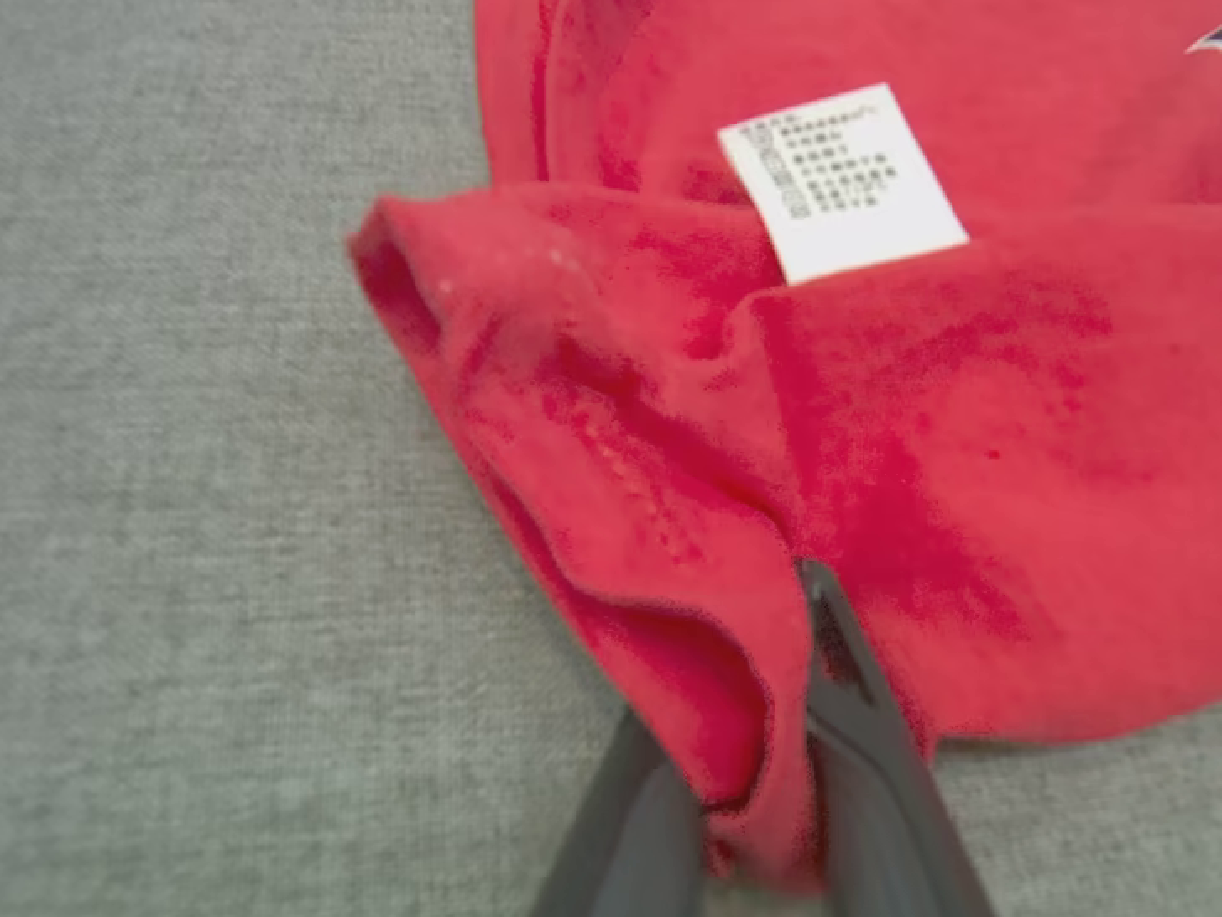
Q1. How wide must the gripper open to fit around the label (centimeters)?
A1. 2.4 centimeters.

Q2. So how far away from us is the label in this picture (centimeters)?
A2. 11.0 centimeters.

